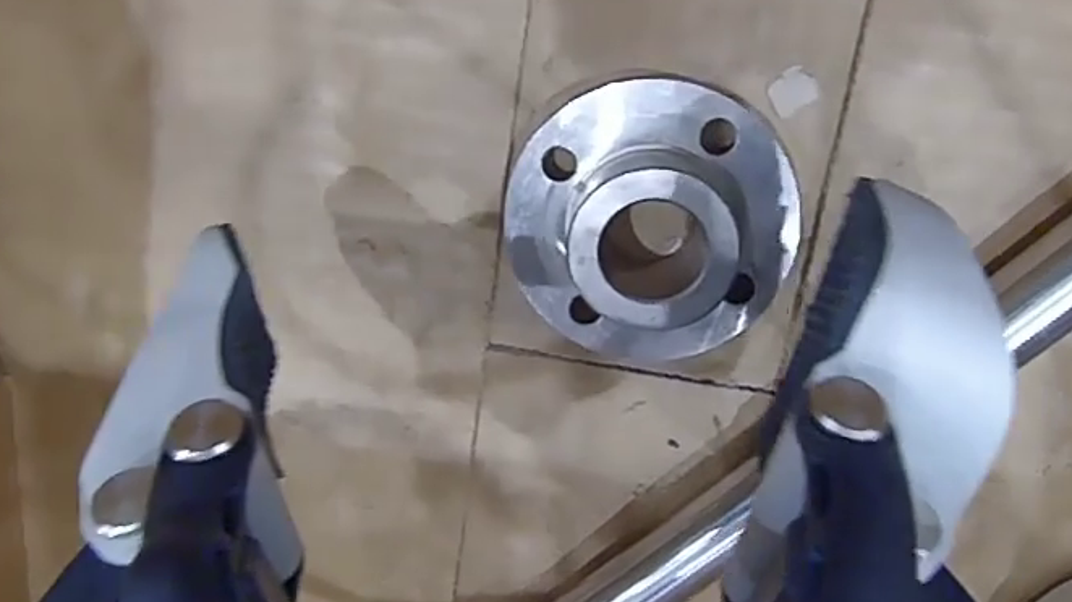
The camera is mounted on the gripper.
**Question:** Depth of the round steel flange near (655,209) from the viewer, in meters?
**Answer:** About 0.158 m.

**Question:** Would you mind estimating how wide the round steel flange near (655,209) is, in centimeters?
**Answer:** About 5.9 cm.

